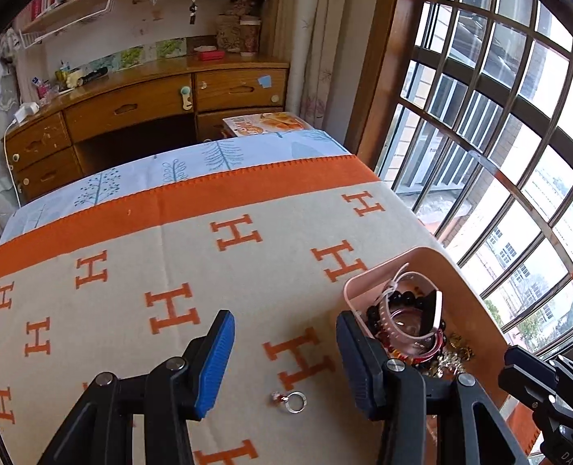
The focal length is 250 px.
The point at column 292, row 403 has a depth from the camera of 15.7 centimeters.
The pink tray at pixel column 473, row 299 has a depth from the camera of 18.6 centimeters.
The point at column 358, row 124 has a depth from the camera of 76.1 centimeters.
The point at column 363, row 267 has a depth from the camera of 25.2 centimeters.
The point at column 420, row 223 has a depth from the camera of 31.5 centimeters.
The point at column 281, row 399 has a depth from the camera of 15.8 centimeters.
